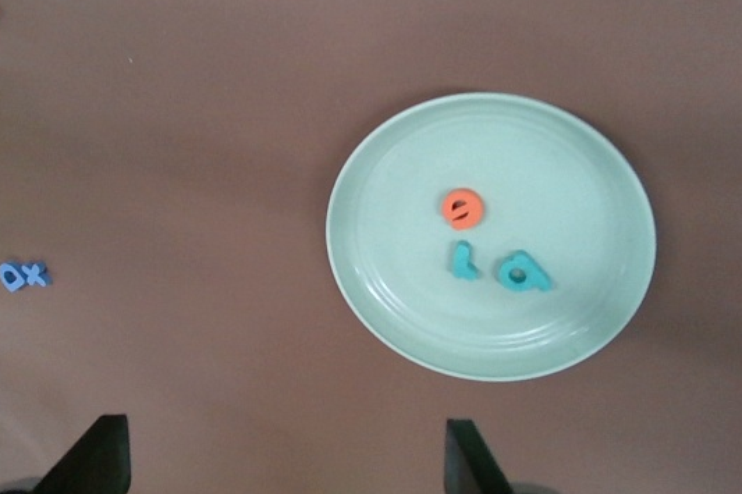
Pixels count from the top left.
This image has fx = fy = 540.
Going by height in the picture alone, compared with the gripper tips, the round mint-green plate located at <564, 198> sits higher.
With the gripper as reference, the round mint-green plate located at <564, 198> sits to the right.
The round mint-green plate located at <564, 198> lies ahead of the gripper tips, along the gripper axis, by 16.5 cm.
